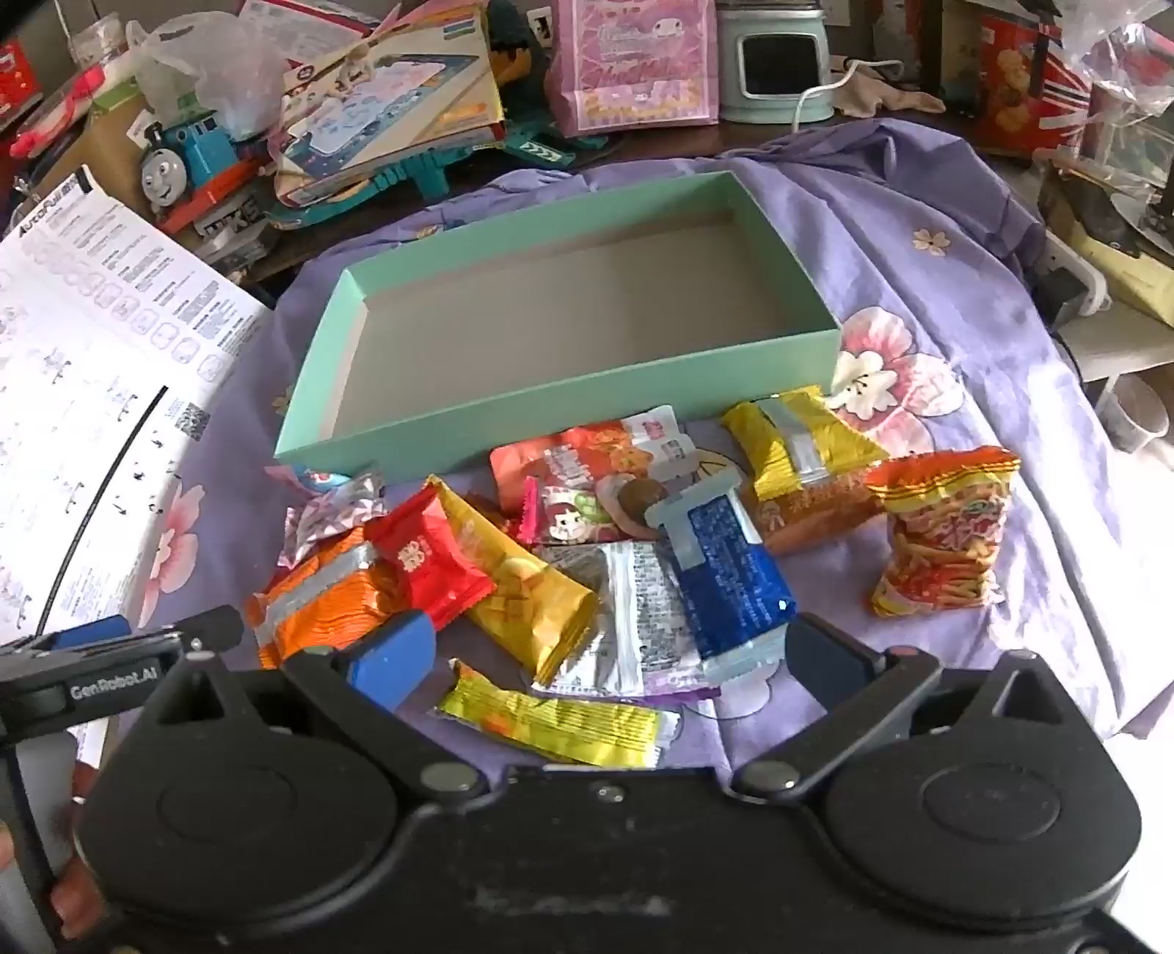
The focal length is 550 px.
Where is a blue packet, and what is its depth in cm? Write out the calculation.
Location: (739, 604)
Opposite edges: (681, 592), (770, 556)
Size in the image = √((770 − 681)² + (592 − 556)²) = 96 px
Actual size ≈ 4.6 cm
Depth = focal length × actual size / size in the image = 550 × 4.6 / 96 = 26.4 cm
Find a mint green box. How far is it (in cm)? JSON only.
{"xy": [462, 343], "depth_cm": 43.4}
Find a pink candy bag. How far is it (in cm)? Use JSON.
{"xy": [629, 64], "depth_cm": 51.4}
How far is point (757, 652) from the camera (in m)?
0.24
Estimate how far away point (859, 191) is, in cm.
47.5
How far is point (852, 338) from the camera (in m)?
0.37
